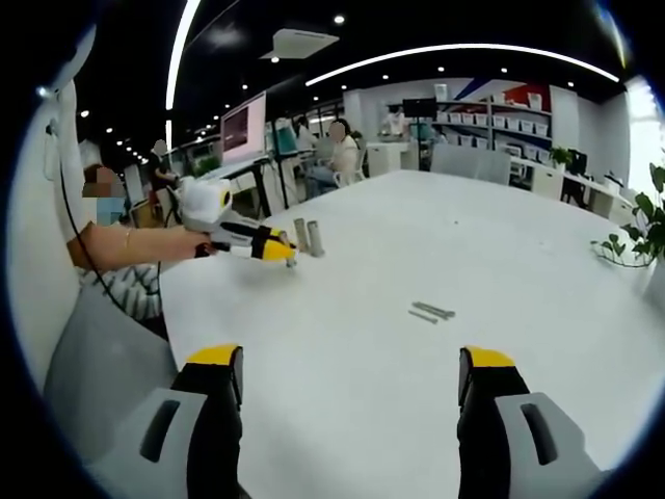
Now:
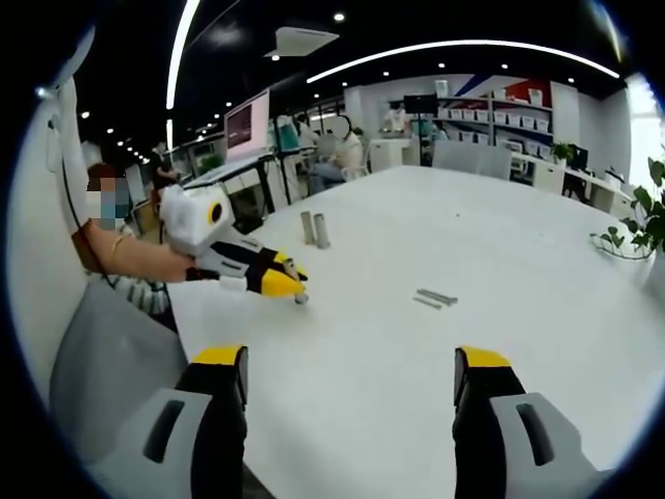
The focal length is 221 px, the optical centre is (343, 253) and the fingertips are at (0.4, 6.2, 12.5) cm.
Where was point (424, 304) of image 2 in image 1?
[420, 318]
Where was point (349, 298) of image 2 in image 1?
[343, 309]
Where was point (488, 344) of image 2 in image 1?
[491, 346]
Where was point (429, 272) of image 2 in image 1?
[426, 282]
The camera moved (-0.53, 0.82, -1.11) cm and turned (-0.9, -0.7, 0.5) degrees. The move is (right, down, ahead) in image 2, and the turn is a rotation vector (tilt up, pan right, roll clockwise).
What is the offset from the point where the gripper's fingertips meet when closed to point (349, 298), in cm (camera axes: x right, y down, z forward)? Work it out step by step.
Match in image 1: (343, 309)
Lens distortion: small
Corrected for the turn = (343, 309) rotated by (0.9, 0.7, -0.5) degrees = (346, 305)
Parallax in y = 305 - 298 = 7 px, too small to triangulate
Depth ~ 29.1 cm
Right of the camera ~ 0.8 cm
Down from the camera ~ 6.1 cm
From the fingertips = (right, down, depth) - fingertips = (0.8, 6.1, 29.1) - (0.4, 6.2, 12.5) = (0.4, -0.1, 16.6) cm
Between the fingers? no
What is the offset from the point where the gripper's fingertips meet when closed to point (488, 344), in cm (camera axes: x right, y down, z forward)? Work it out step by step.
Match in image 1: (491, 346)
Lens distortion: too large to triangulate
Depth ~ 18.9 cm
Right of the camera ~ 16.0 cm
Down from the camera ~ 10.0 cm
From the fingertips = (right, down, depth) - fingertips = (16.0, 10.0, 18.9) - (0.4, 6.2, 12.5) = (15.6, 3.8, 6.4) cm
Between the fingers? no
